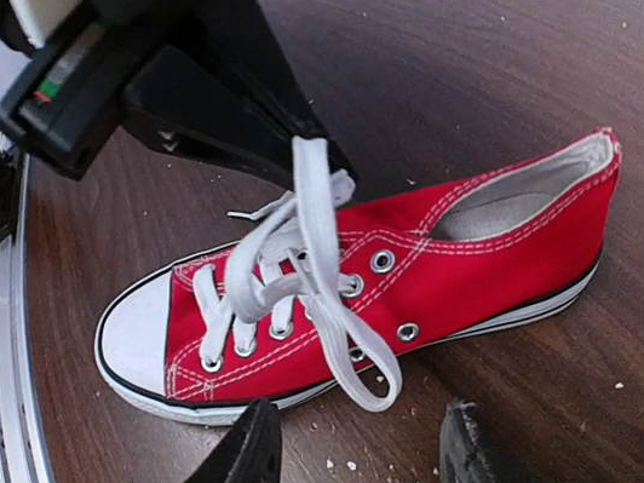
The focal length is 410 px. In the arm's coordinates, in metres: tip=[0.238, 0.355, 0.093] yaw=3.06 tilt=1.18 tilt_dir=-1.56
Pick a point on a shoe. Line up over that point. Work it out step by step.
Shoe: at (444, 287)
Spot straight below the gripper: (399, 453)
Gap right in the image ≈ 0.026 m
Gap up in the image ≈ 0.049 m
Image right, in the arm's axes = (cos(yaw), sin(yaw)) = (cos(3.06), sin(3.06)) = (-0.997, 0.082)
Image up, in the arm's axes = (-sin(yaw), cos(yaw)) = (-0.082, -0.997)
Move = gap right × image right + gap up × image up = 0.026 × (-0.997, 0.082) + 0.049 × (-0.082, -0.997) = (-0.030, -0.047) m
Goal = tip + move = (0.238, 0.355) + (-0.030, -0.047) = (0.208, 0.308) m
Length of the move = √((-0.030)² + (-0.047)²) = 0.056 m
Lined up before the move (within 0.02 m)? 0.056 ≥ 0.02, so no
